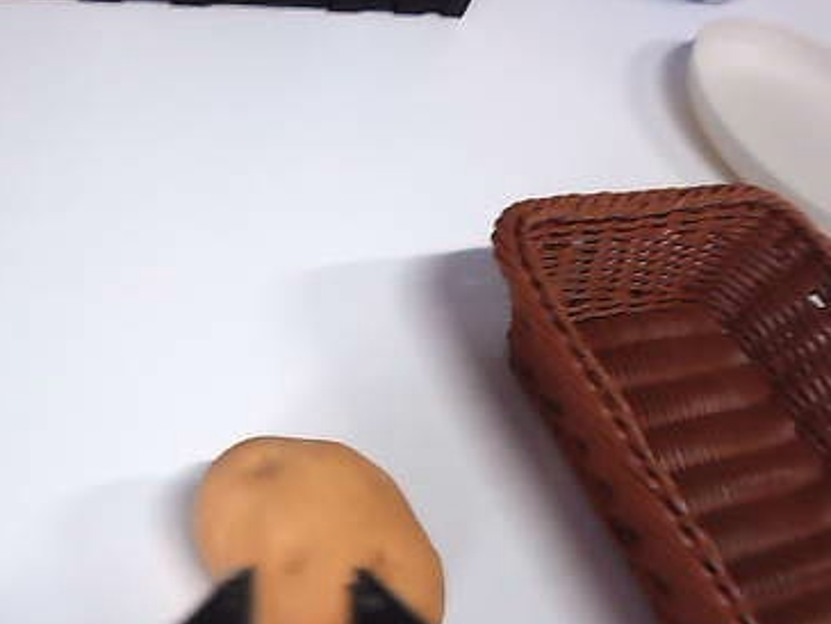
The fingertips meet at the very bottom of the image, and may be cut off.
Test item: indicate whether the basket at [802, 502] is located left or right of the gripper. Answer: right
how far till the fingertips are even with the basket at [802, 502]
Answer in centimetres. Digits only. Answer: 28.2
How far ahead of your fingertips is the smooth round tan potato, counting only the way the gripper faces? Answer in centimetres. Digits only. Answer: 16.5
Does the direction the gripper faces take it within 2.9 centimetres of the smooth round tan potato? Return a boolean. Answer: false
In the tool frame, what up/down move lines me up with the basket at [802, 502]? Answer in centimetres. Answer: down: 12.5
